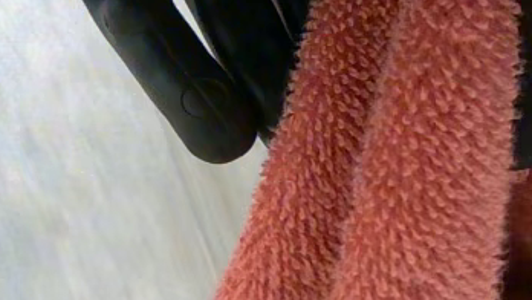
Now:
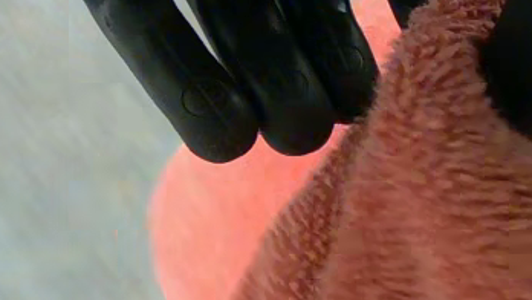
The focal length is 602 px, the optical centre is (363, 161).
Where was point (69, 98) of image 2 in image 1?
out of view
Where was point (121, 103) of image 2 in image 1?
out of view
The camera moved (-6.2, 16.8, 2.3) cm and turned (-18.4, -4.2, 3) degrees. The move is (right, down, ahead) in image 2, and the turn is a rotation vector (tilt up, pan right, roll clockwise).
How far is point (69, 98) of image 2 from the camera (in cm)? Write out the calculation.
In image 1: out of view, so can't triangulate
Estimated depth ≈ 56.1 cm
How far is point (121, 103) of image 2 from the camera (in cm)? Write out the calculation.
In image 1: out of view, so can't triangulate
Estimated depth ≈ 57.4 cm
